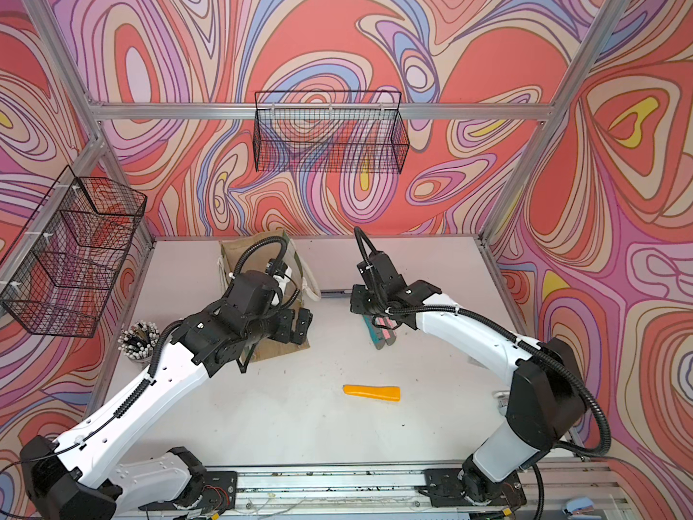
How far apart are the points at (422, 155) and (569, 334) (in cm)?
60.9
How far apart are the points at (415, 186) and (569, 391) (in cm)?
77.2
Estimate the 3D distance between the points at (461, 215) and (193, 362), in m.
1.056
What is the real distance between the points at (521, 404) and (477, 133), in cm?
78.6
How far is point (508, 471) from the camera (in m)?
0.611
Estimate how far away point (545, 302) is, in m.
0.971
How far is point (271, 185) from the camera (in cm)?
110.9
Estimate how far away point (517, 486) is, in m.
0.749
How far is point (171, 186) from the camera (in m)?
1.109
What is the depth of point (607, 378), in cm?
76.8
